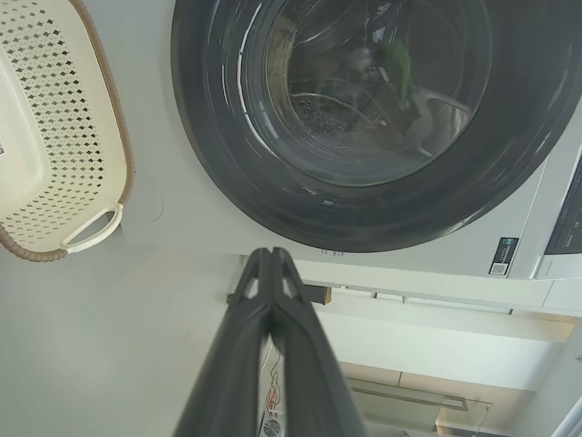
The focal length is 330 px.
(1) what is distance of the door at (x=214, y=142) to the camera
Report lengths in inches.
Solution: 17.8 inches
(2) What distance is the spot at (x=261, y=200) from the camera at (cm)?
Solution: 48.2 centimeters
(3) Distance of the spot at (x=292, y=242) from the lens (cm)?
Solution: 54.7 centimeters
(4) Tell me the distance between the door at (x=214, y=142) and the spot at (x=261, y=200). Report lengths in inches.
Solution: 4.2 inches
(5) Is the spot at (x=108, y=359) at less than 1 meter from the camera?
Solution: yes
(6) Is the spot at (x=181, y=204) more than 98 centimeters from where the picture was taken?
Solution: no
